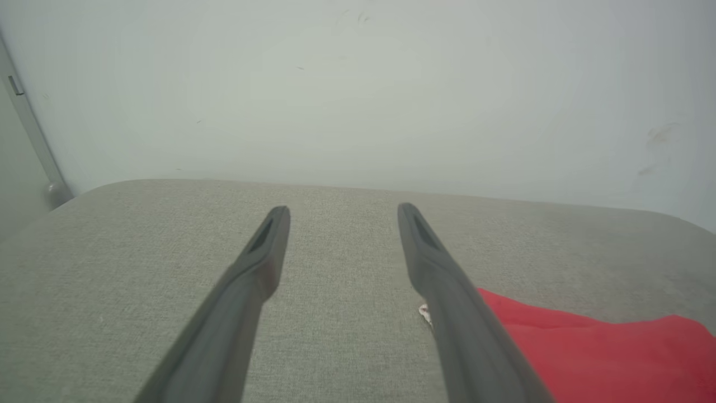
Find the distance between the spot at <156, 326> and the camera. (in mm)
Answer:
About 209 mm
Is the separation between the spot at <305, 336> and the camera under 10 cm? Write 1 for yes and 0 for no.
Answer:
0
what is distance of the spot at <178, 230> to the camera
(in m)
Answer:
About 0.316 m
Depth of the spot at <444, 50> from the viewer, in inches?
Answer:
About 20.3 in
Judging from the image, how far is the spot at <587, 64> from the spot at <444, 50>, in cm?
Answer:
About 30.1 cm
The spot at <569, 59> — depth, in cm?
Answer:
About 53.0 cm
